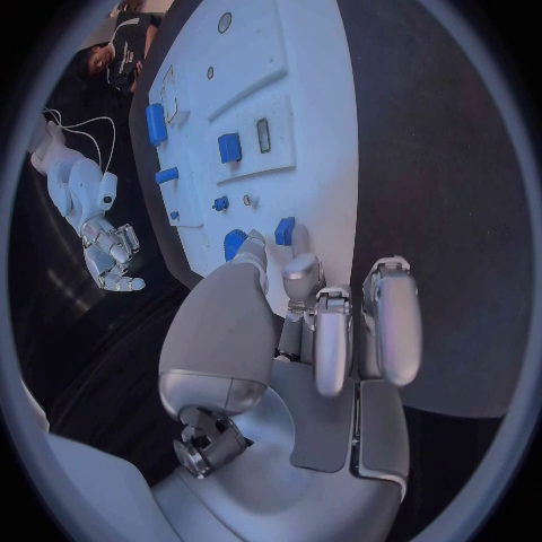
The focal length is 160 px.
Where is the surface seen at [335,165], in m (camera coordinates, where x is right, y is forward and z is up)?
(0.048, 0.104, 0.066)

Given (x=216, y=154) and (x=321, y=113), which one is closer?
(x=321, y=113)

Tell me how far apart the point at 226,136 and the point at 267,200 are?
6.7 cm

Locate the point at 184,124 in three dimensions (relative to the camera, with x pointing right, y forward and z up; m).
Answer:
(-0.138, 0.172, 0.182)

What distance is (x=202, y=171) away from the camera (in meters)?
0.193

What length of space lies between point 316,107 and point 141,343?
93.7cm

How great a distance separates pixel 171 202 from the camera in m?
0.269

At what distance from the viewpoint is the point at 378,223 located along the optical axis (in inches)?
4.13

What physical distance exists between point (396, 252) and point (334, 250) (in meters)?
0.056

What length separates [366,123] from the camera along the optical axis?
0.078 metres

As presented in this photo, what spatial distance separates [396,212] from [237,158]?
14.7 cm

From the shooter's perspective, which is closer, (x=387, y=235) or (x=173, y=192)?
(x=387, y=235)

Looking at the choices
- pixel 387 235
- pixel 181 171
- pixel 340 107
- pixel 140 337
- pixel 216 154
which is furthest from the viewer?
pixel 140 337

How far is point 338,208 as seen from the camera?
0.118 meters

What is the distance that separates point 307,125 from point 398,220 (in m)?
0.093

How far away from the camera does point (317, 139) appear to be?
0.336 feet

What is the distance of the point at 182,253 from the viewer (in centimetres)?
39.3

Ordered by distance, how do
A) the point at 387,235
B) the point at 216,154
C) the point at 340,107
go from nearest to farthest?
the point at 340,107 < the point at 387,235 < the point at 216,154

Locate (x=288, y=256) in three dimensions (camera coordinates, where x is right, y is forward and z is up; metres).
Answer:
(0.016, 0.169, 0.013)

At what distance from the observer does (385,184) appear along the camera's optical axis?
90 millimetres

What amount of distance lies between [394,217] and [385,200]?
13 mm

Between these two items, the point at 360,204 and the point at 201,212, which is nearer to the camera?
the point at 360,204

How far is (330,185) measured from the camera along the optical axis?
0.114 meters
